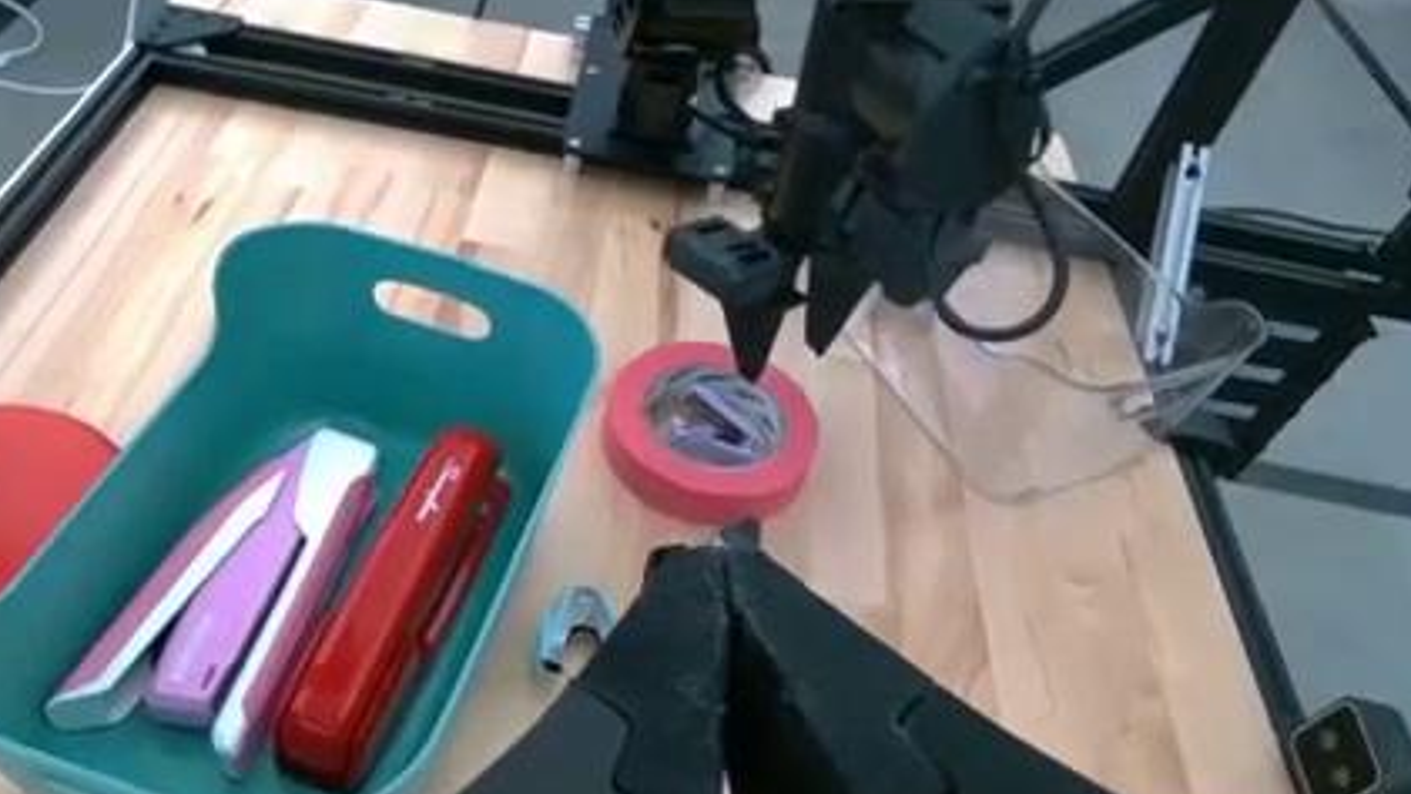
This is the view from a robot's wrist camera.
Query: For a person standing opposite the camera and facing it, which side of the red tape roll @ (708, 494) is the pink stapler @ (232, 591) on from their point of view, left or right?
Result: Right.
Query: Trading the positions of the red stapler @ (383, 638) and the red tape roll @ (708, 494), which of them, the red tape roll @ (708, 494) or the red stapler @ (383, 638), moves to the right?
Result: The red stapler.
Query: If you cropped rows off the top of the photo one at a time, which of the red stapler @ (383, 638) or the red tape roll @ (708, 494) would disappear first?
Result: The red tape roll.
